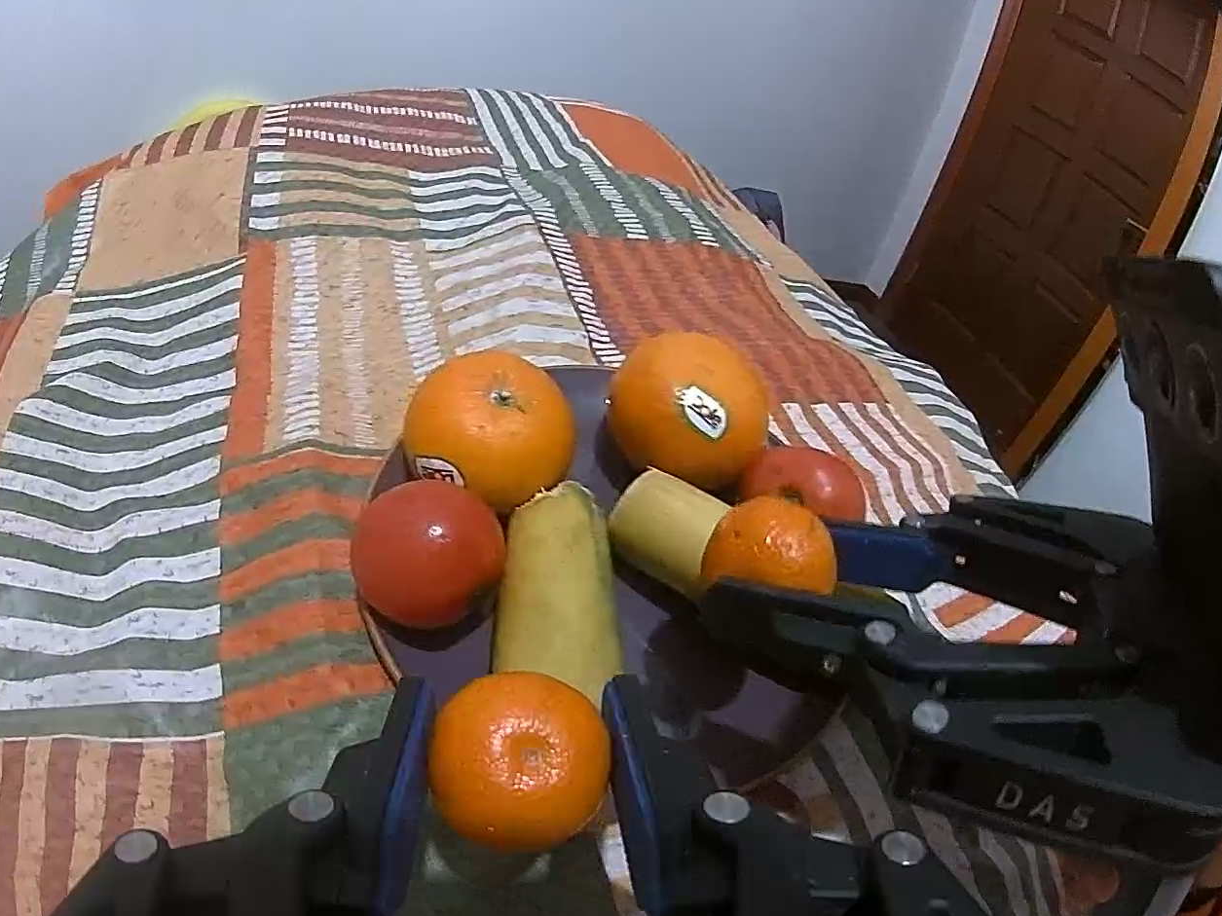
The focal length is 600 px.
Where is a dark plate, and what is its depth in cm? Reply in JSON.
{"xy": [739, 715], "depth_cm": 18.7}
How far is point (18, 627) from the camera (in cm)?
16.6
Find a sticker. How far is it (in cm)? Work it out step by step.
Position in the image: (701, 408)
Edge pixels: (681, 389), (724, 432)
Size in the image = √((724 − 681)² + (432 − 389)²) = 61 px
Real size ≈ 2.2 cm
Distance from the camera = focal length × real size ÷ size in the image = 600 × 2.2 ÷ 61 = 21.6 cm
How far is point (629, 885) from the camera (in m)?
0.153
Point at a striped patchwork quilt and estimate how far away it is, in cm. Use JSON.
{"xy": [68, 610], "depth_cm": 18.2}
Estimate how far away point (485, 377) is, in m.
0.205
